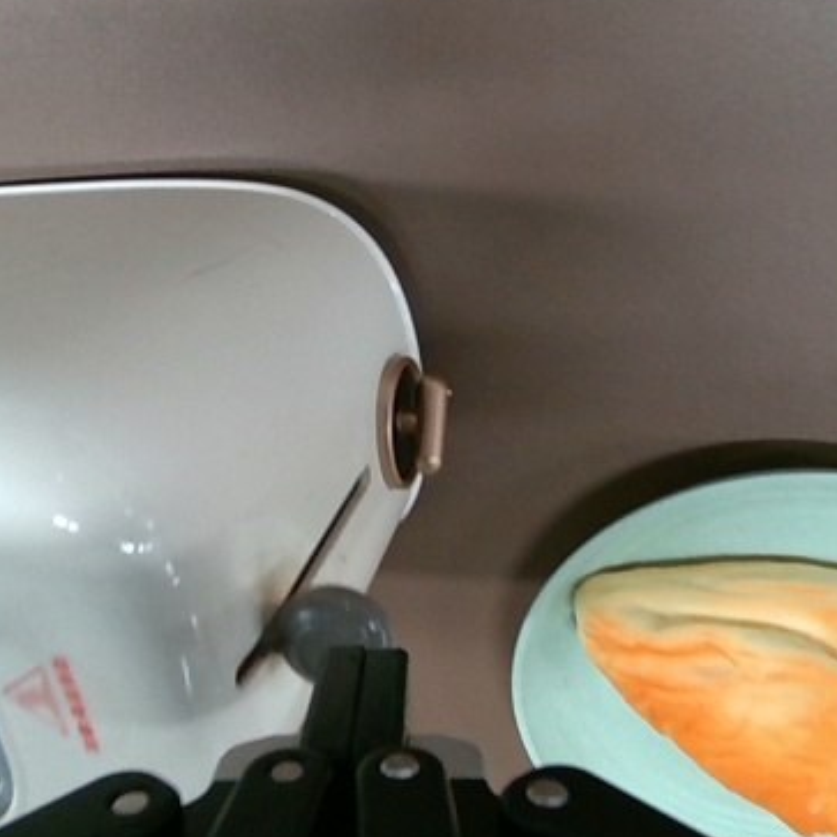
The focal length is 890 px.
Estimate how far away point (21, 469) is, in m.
0.159
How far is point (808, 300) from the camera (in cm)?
26.7
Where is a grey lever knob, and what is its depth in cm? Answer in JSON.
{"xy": [330, 626], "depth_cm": 17.7}
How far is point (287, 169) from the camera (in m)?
0.286
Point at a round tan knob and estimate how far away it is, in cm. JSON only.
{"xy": [411, 423], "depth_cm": 26.2}
